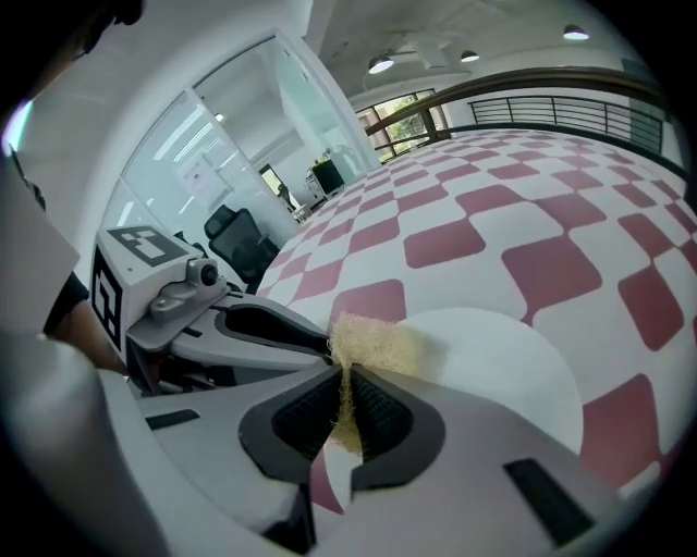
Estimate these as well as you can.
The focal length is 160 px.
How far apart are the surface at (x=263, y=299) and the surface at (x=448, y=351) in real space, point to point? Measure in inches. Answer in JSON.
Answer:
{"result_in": 6.3}
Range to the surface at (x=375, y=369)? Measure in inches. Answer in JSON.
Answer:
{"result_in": 4.0}
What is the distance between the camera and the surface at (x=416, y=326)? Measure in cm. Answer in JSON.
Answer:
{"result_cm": 11.8}
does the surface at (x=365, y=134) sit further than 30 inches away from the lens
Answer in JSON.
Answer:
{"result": true}
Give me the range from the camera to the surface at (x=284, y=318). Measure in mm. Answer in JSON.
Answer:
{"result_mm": 133}
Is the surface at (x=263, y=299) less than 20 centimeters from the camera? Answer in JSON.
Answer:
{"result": true}
